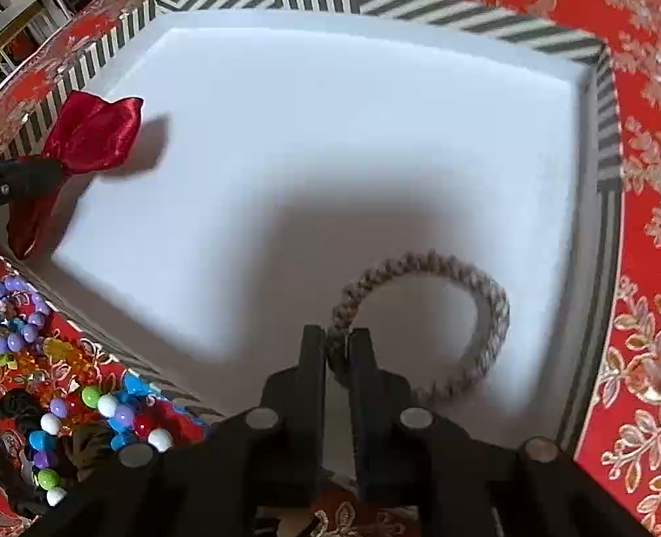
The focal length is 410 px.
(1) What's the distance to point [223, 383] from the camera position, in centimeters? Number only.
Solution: 14.9
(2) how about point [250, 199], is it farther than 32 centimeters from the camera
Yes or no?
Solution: no
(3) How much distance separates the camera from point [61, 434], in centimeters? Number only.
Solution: 13.5
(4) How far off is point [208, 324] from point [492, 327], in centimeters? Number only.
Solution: 11.1
